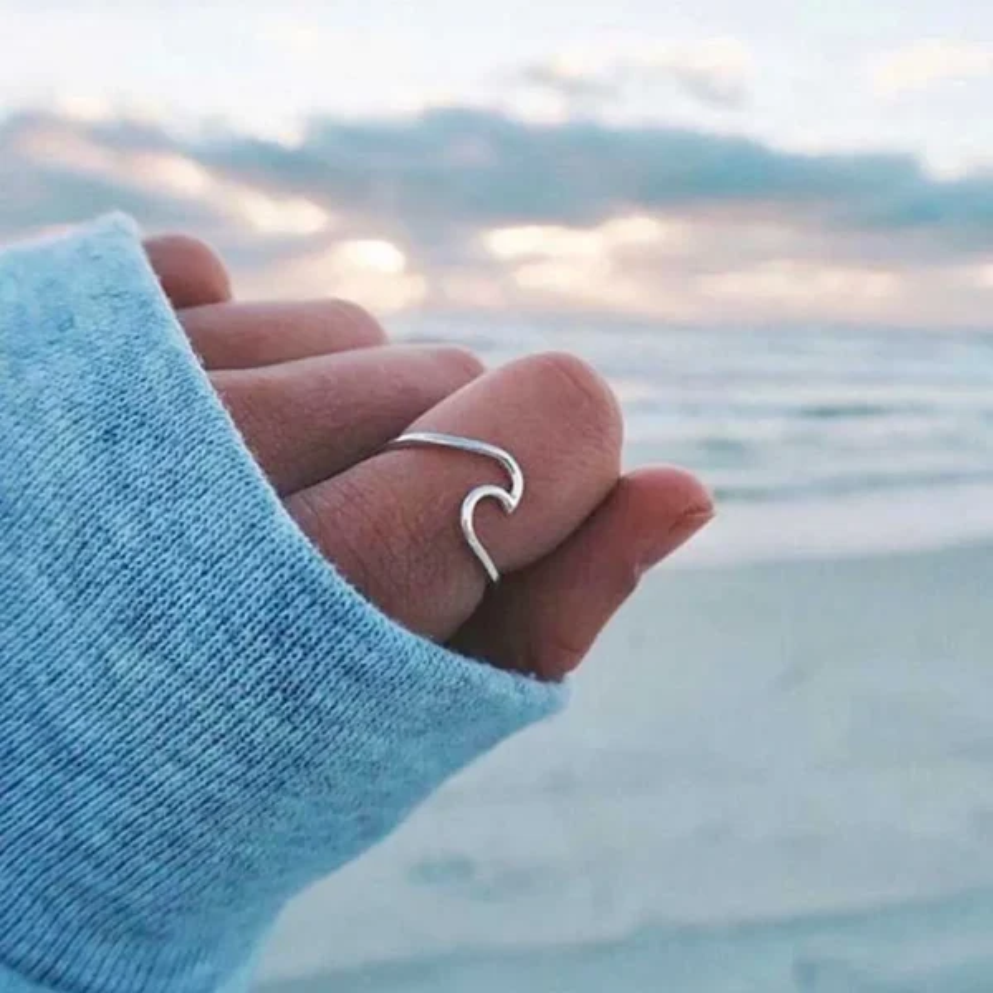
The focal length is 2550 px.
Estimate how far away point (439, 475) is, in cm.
29.5
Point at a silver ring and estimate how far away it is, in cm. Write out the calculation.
Pixel: (479, 492)
Opposite edges: (432, 431), (498, 581)
Apparent size = √((498 - 432)² + (581 - 431)²) = 164 px
True size ≈ 1.9 cm
Depth = focal length × true size / apparent size = 2550 × 1.9 / 164 = 29.5 cm
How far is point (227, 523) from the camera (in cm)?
27.9
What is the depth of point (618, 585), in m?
0.305
